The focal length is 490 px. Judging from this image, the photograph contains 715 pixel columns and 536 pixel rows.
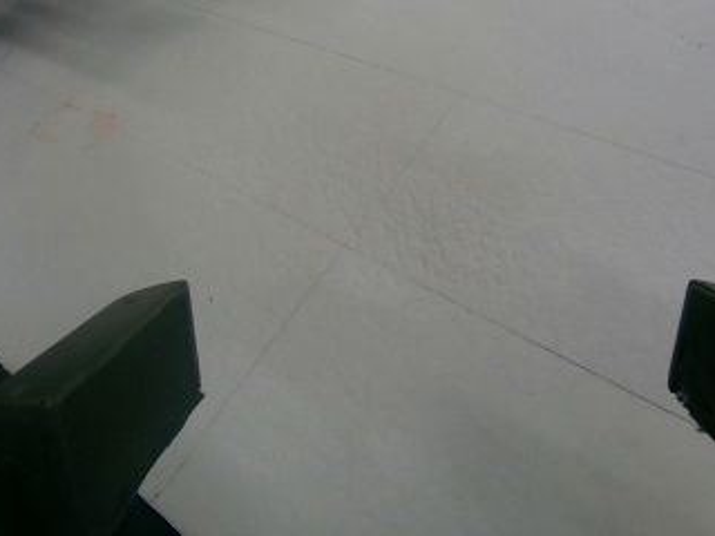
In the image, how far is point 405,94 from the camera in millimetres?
227

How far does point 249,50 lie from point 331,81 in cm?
5.7

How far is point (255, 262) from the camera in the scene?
0.649 feet

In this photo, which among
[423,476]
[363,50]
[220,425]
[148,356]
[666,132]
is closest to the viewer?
[148,356]

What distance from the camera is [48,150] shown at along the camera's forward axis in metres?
0.254

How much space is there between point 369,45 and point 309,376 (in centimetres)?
17.2

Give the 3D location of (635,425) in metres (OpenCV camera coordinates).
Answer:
(0.086, 0.048, 0.143)

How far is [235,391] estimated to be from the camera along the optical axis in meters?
0.174

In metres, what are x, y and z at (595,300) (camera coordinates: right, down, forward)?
(0.083, 0.011, 0.164)

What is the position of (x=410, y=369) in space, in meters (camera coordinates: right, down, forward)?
(0.018, 0.035, 0.165)

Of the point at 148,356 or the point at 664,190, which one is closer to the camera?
the point at 148,356

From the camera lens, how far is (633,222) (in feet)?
0.573

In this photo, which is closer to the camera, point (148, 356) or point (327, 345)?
point (148, 356)

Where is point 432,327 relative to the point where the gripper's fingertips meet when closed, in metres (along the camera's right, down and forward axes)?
(0.011, 0.014, 0.059)

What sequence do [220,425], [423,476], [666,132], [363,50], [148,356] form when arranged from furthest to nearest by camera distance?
[363,50]
[666,132]
[220,425]
[423,476]
[148,356]

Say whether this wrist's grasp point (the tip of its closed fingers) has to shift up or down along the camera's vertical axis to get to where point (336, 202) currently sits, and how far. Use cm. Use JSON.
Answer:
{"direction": "up", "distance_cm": 3.4}

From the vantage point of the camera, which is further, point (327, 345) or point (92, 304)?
point (92, 304)

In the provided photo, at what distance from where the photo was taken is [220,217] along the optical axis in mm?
213

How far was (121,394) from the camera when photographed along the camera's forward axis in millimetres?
70

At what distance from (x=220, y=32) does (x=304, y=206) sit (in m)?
0.139

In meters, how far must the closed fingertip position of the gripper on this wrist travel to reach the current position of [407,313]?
0.064

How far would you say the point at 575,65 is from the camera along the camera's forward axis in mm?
216

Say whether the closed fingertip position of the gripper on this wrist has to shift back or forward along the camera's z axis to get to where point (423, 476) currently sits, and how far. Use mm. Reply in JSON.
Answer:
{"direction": "forward", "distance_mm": 37}

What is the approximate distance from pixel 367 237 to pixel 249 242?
0.050 meters

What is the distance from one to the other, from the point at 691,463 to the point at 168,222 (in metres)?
0.212

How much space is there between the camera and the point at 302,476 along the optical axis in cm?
15.6

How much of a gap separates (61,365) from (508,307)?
0.138 m
